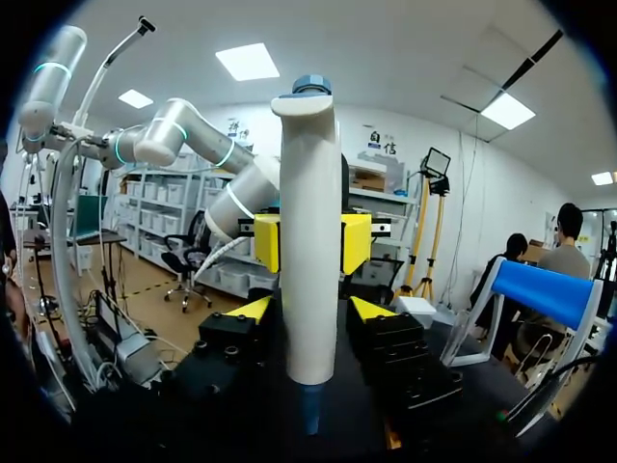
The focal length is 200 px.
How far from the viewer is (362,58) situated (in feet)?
4.635

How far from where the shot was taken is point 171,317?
1348mm

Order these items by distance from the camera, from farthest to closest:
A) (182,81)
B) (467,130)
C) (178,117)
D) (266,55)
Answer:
(467,130)
(182,81)
(266,55)
(178,117)

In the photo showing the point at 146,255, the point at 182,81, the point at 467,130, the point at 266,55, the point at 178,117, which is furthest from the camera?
the point at 146,255

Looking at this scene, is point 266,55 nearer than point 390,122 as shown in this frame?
Yes

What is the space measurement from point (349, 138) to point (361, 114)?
406 millimetres

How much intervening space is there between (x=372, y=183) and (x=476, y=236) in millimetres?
1717

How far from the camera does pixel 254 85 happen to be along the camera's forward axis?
2.102 meters

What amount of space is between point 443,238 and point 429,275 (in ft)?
2.214

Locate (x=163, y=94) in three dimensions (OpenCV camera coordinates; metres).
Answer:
(-2.351, -2.081, 2.029)

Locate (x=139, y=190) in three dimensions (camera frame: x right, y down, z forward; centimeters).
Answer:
(-278.6, -57.4, 235.0)

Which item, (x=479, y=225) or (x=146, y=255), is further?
(x=146, y=255)

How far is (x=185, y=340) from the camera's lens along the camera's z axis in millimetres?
1136

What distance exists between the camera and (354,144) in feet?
7.737

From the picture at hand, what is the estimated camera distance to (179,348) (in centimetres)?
102.4

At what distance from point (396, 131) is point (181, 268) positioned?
2857 millimetres

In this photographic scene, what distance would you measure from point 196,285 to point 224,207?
238.8cm

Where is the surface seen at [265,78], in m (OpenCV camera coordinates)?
(-0.570, -1.788, 1.947)

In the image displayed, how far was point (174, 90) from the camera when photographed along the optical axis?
1999 millimetres

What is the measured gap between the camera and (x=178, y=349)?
3.307 ft

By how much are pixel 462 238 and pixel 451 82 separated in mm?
1911

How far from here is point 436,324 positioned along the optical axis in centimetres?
53.5
